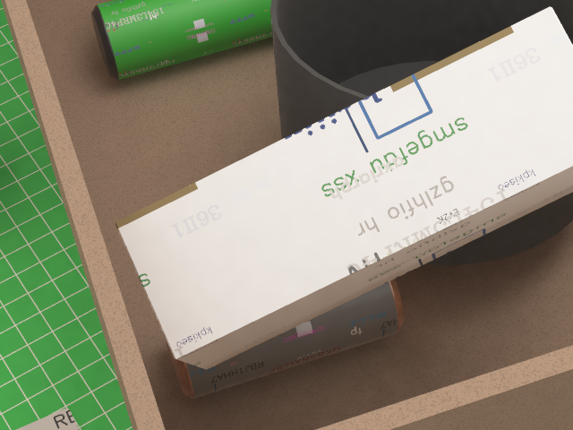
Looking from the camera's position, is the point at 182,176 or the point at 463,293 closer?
the point at 463,293

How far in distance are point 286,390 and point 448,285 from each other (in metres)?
0.122

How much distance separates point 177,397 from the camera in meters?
0.813

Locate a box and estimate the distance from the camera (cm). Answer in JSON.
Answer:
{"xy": [360, 195], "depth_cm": 64.6}

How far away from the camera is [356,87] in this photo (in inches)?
36.05

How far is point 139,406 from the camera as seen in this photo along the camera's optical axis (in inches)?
22.16

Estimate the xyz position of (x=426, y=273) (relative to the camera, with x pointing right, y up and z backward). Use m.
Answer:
(0.087, -0.036, -0.857)

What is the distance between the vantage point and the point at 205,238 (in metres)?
0.654

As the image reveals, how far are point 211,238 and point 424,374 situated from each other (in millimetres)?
215

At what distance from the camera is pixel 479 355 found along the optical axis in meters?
0.820

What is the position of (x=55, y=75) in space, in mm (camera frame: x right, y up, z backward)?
(-162, 98, -973)

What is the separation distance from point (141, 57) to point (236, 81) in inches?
2.74

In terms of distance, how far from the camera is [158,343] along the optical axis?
836 mm

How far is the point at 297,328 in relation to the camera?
2.572 feet

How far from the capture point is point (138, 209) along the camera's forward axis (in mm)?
898

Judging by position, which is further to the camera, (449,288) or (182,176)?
(182,176)

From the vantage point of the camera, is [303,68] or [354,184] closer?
[354,184]

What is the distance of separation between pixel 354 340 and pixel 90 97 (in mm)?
282
